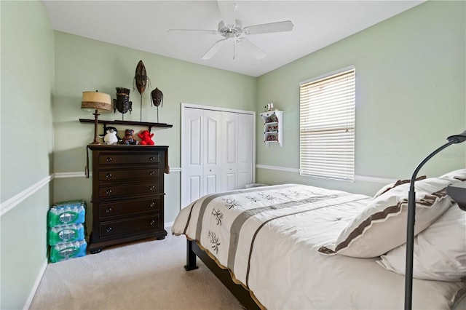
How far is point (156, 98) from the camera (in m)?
3.303
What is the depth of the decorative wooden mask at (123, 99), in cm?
304.1
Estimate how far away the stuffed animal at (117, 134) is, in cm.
302.3
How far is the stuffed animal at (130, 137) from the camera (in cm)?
305.6
